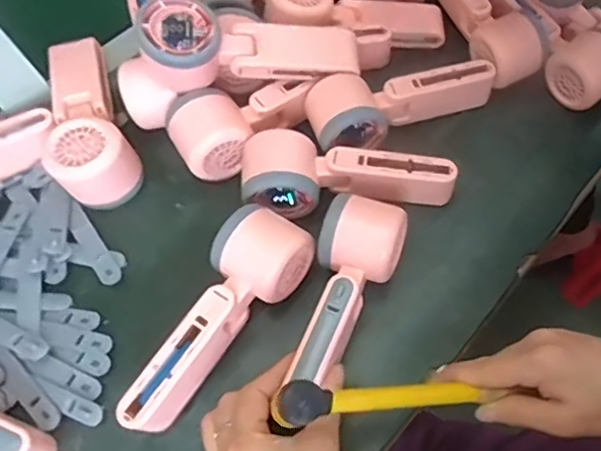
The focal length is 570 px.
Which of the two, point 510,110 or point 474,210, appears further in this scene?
point 510,110

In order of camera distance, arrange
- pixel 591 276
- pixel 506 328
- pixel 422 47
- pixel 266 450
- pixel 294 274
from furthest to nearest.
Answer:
1. pixel 506 328
2. pixel 591 276
3. pixel 422 47
4. pixel 294 274
5. pixel 266 450

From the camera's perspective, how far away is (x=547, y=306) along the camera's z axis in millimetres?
1151

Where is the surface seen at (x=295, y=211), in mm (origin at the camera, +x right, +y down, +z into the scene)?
(-1, -12, 468)

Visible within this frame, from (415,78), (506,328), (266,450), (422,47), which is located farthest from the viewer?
(506,328)

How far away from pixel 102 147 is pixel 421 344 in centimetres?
28.5

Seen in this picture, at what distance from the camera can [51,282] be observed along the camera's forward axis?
0.480 m

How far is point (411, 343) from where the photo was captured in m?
0.408

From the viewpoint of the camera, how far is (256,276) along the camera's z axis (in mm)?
427

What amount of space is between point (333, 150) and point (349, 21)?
0.505 ft

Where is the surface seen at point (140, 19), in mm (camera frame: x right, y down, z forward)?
(-111, -150, 451)

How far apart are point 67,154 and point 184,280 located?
12.7cm

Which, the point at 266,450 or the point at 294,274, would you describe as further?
the point at 294,274

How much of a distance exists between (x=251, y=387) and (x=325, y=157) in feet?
0.594

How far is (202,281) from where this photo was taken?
1.525 feet

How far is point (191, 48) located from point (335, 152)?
0.129 metres

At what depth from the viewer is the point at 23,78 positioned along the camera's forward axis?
51.6 cm

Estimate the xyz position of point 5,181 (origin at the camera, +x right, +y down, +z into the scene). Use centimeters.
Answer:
(-23.0, -3.6, 52.5)

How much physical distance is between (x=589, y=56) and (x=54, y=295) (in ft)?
1.540

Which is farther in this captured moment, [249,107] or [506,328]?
[506,328]

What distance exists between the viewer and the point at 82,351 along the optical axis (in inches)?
17.82

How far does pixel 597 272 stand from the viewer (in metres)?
1.015

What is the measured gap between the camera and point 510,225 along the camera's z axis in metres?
0.445
